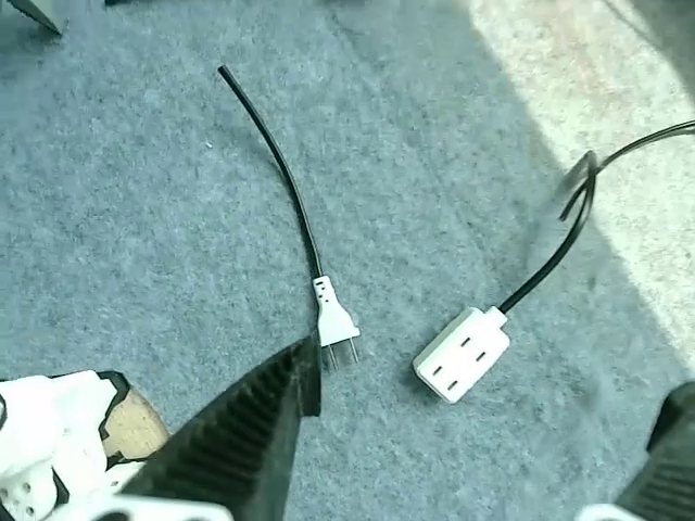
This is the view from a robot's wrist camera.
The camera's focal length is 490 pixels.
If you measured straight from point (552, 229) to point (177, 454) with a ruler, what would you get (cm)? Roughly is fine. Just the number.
25

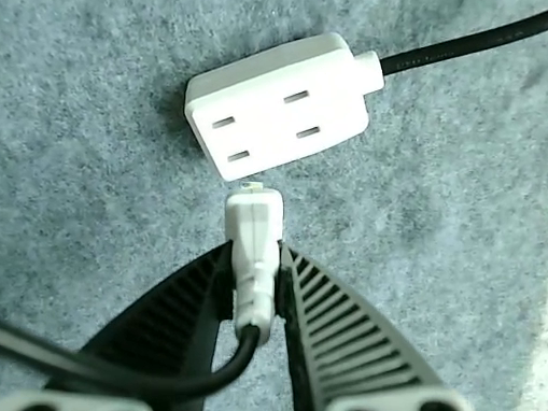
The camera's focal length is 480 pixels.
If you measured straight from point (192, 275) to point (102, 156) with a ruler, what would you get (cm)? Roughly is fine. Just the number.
6

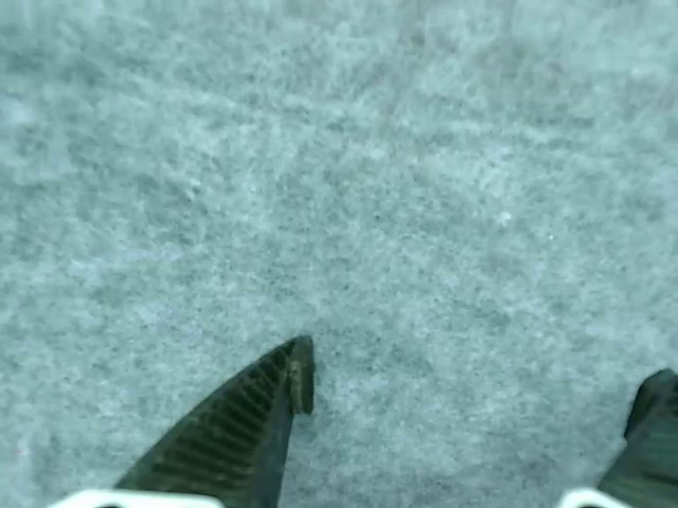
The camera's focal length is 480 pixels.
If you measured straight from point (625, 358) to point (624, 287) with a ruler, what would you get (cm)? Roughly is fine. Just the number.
2

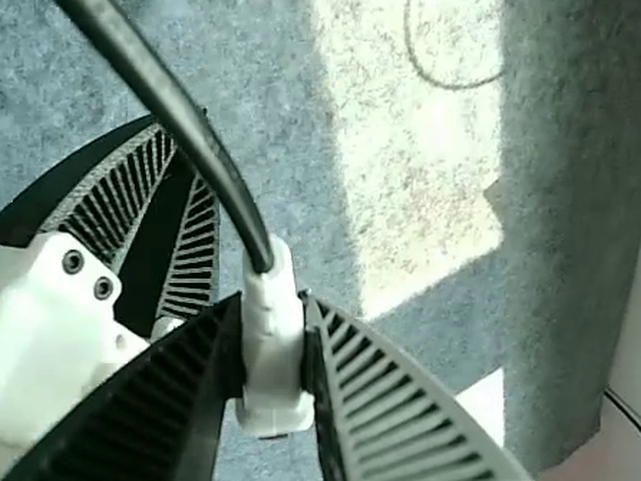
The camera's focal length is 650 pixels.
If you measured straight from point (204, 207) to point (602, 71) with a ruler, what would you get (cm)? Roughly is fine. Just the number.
27

